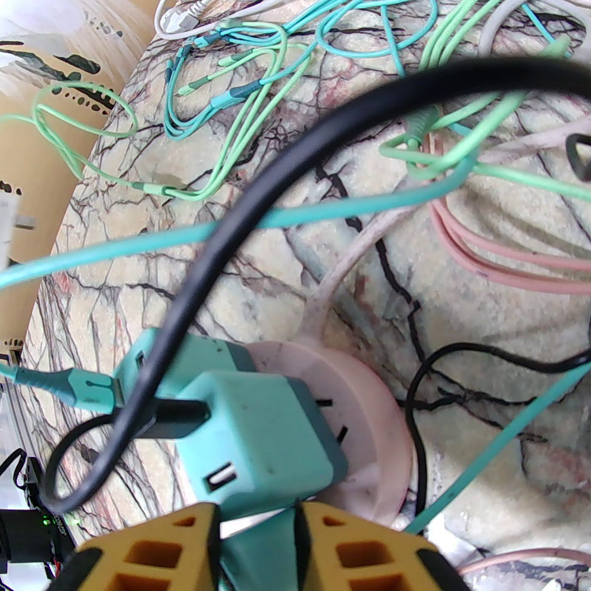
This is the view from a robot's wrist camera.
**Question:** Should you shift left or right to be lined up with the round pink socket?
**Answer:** Right!

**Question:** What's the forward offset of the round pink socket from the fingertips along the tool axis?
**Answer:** Estimated 30 mm.

